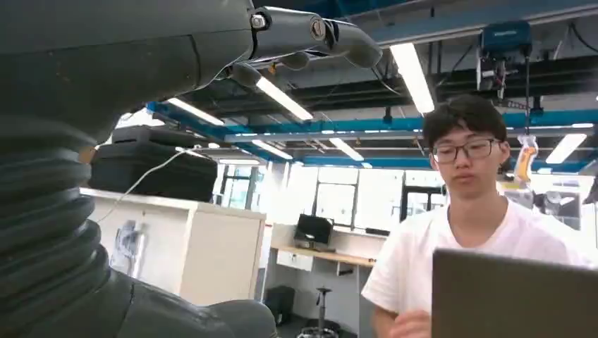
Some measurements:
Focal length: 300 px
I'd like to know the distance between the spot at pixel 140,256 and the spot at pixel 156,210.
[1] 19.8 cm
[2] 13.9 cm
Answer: 2
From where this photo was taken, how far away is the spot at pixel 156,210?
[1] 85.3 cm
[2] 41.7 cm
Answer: 1
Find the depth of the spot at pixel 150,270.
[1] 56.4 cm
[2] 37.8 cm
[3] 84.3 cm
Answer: 3
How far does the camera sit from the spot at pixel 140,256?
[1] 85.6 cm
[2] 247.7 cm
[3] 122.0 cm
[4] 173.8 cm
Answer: 1
